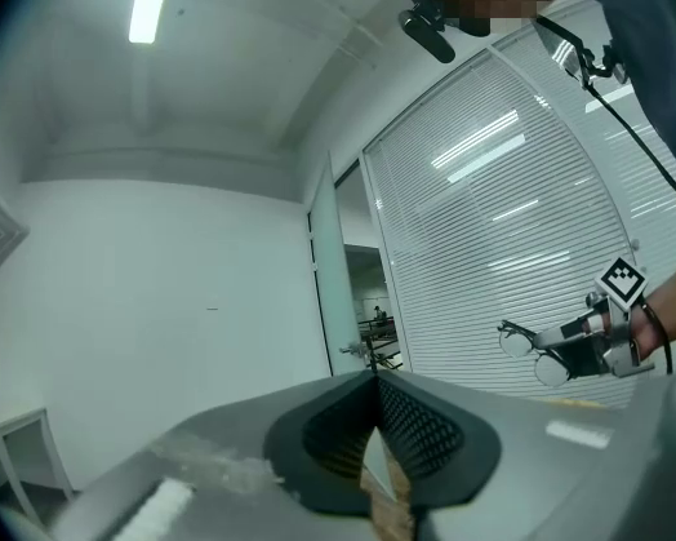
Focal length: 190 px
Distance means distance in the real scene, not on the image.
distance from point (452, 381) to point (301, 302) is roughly 135 centimeters
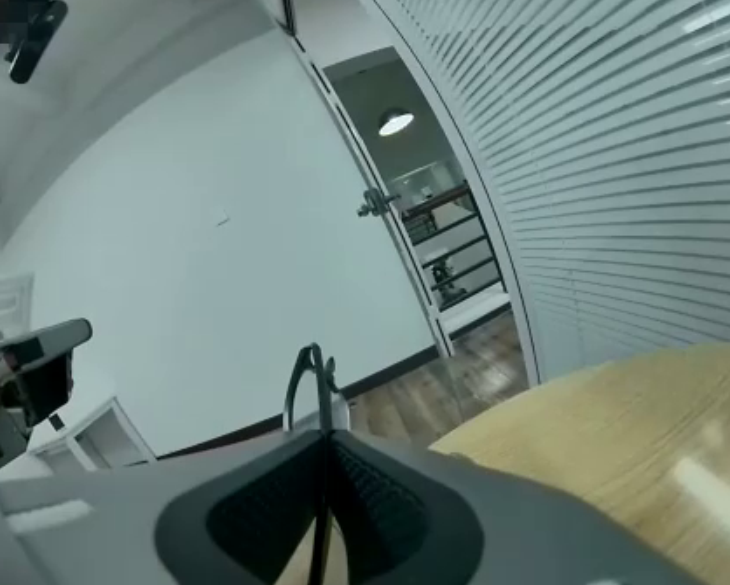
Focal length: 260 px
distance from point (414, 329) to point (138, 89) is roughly 253 centimeters
